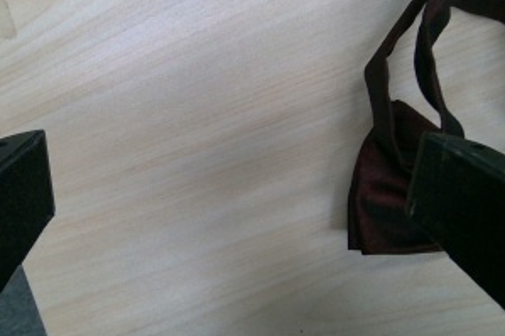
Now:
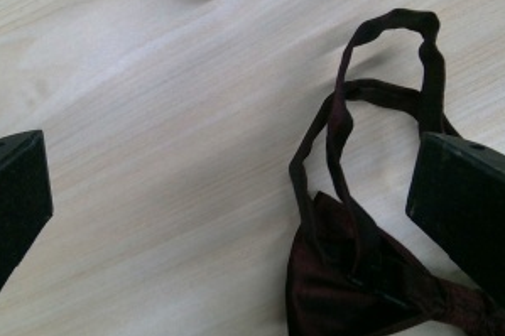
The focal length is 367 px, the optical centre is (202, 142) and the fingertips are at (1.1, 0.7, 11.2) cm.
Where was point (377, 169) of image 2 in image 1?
[459, 83]
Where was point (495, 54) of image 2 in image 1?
out of view
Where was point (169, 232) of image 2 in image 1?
[227, 132]
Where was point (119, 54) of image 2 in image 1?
out of view
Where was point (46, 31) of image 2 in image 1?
out of view
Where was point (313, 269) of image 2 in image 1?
[382, 175]
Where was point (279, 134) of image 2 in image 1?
[355, 38]
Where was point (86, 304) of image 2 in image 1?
[135, 200]
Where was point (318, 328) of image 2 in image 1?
[382, 234]
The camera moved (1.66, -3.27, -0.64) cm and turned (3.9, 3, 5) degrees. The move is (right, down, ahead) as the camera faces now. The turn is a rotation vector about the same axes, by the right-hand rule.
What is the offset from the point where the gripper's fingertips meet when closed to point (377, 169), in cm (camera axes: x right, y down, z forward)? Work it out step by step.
Match in image 1: (459, 83)
Lens distortion: small
With the camera's turn undone = (459, 83) rotated by (-3.9, -3, -5) degrees = (424, 90)
Disparity in y = 90 - 169 = -79 px
Pixels from centre = 90 - 142 = -52 px
Depth = (focal length * move down - pixels from centre * move ahead) / disparity = (367 * (-3.27) - (-52) * (-0.64)) / (-79) = (-1200.09 - 33.28) / (-79) = -1233.37 / (-79) = 15.6 cm
Right of the camera = (x - centre x) * depth / focal length = (377 - 202) * 15.6 / 367 = 7.4 cm
Down from the camera = (y - centre y) * depth / focal length = (169 - 142) * 15.6 / 367 = 1.1 cm
From the fingertips = (right, down, depth) - fingertips = (7.4, 1.1, 15.6) - (1.1, 0.7, 11.2) = (6.3, 0.4, 4.4) cm
Is that point where the fingertips would close? no
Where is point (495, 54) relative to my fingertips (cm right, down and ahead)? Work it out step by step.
Match in image 1: out of view, so can't triangulate
Depth by eye ≈ 15.1 cm
Right of the camera ≈ 12.2 cm
Down from the camera ≈ -3.7 cm
From the fingertips = (right, down, depth) - fingertips = (12.2, -3.7, 15.1) - (1.1, 0.7, 11.2) = (11.1, -4.4, 3.9) cm
Is that point where the fingertips would close? no
